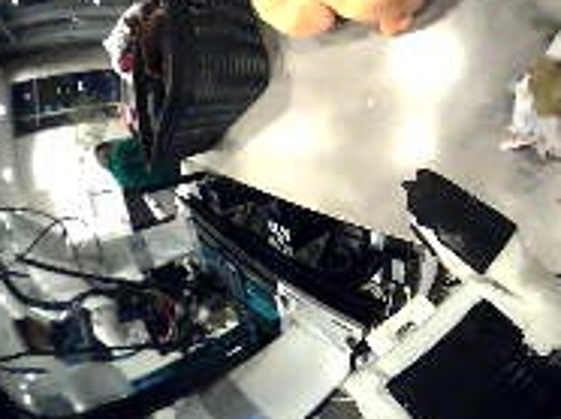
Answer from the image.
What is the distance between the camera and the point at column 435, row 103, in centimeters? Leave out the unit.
13.9
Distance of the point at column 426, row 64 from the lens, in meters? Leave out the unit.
0.131
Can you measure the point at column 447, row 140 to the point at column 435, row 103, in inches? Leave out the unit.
1.3
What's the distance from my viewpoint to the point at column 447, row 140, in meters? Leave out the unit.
0.144
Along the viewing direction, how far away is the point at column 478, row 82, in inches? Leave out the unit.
4.2
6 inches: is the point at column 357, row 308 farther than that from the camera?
Yep
